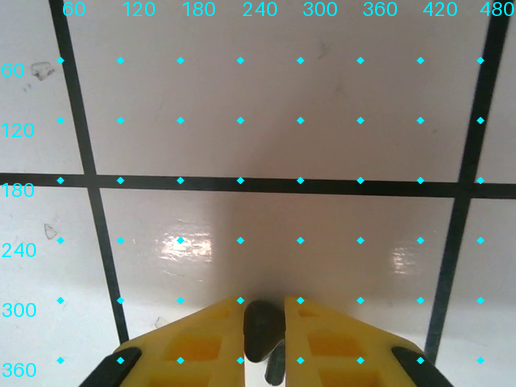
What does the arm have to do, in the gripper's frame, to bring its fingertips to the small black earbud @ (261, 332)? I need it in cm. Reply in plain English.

Move the gripper 0.1 cm to the left, 0.4 cm down and 0.3 cm back.

